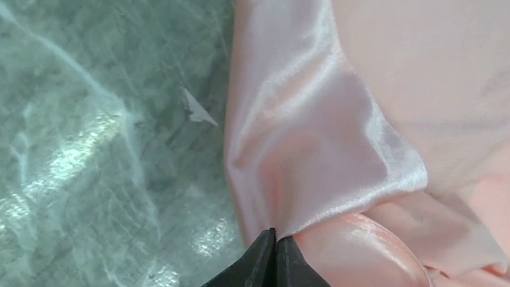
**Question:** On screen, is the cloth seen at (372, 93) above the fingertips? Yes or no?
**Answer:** Yes.

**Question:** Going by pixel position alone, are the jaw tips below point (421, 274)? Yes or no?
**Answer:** No.

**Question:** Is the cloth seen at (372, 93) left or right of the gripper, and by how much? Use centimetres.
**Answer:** Maybe 6.0 centimetres to the right.

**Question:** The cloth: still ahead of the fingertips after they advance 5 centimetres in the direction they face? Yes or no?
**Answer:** yes

